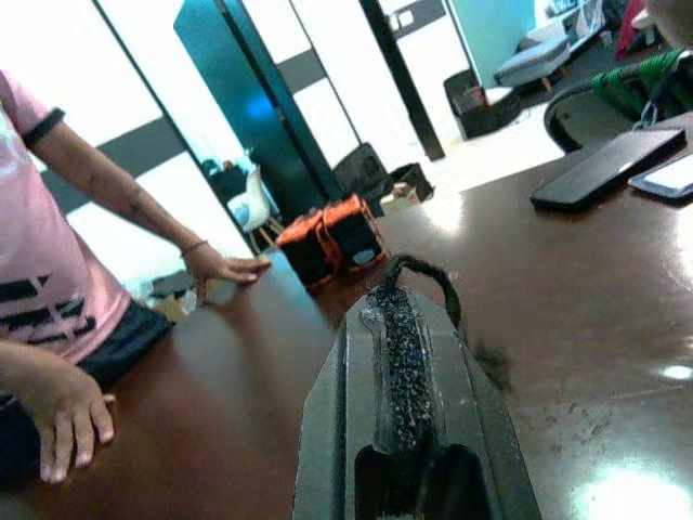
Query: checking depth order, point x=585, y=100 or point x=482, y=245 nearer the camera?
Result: point x=482, y=245
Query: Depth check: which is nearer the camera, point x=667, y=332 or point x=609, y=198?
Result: point x=667, y=332
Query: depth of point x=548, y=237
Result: approx. 16.5 in
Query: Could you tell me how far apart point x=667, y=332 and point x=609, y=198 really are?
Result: approx. 7.9 in
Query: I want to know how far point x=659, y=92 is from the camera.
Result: approx. 26.3 in
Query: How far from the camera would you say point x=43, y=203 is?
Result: approx. 28.2 in
